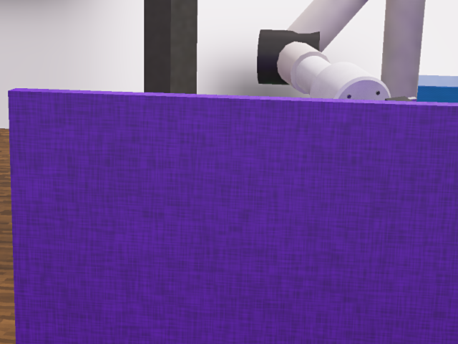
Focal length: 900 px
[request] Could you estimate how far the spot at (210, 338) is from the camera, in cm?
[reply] It's about 77.4 centimetres away.
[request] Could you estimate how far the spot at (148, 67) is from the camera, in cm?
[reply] It's about 245.6 centimetres away.
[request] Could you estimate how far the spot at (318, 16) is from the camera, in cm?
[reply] It's about 114.3 centimetres away.
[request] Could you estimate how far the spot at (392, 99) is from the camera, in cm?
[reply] It's about 96.8 centimetres away.
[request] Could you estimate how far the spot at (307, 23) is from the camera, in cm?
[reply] It's about 114.1 centimetres away.
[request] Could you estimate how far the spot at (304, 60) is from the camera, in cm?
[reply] It's about 108.2 centimetres away.
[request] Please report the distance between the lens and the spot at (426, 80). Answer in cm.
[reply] 454.9 centimetres, roughly.
